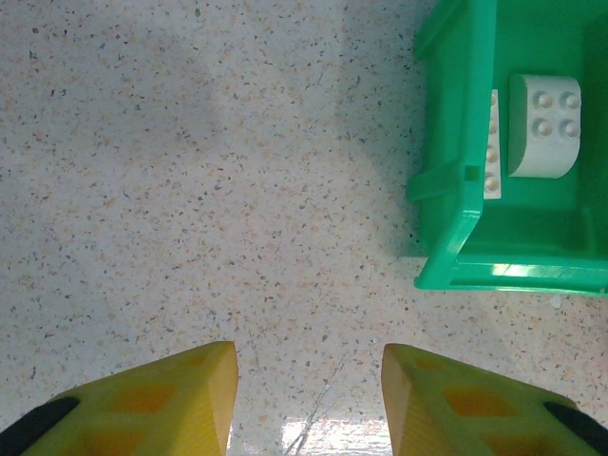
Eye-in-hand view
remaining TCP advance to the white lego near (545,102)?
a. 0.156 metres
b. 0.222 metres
a.
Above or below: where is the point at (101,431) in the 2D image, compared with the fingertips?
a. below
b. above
a.
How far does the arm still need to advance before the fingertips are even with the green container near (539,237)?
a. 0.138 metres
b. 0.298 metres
a.
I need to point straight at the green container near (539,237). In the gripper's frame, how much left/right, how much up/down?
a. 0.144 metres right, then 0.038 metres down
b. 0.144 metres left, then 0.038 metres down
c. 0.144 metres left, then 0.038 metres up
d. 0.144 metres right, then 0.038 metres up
a.
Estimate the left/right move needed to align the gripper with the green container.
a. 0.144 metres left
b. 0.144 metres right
b.
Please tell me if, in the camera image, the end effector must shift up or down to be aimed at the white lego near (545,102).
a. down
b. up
b.
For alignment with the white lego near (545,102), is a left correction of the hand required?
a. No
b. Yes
a.
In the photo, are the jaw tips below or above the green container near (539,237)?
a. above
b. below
b.
